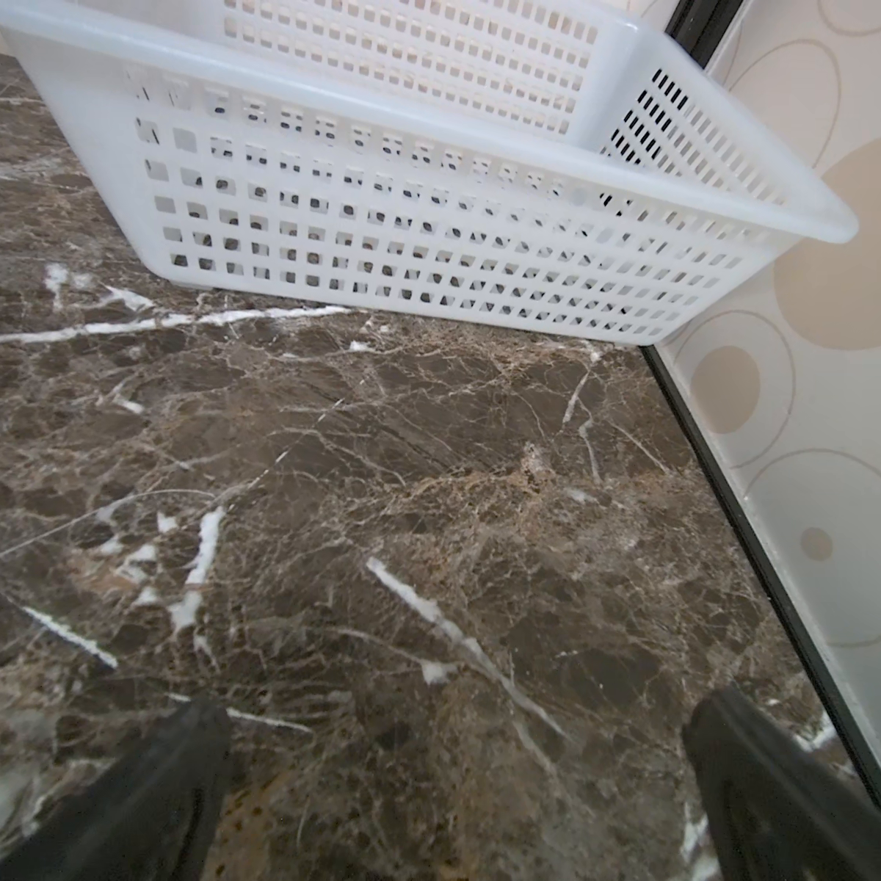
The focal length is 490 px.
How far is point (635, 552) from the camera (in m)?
0.215
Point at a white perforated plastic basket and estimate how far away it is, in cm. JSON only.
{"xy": [470, 160], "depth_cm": 16.8}
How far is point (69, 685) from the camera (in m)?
0.131
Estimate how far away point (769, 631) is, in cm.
21.2
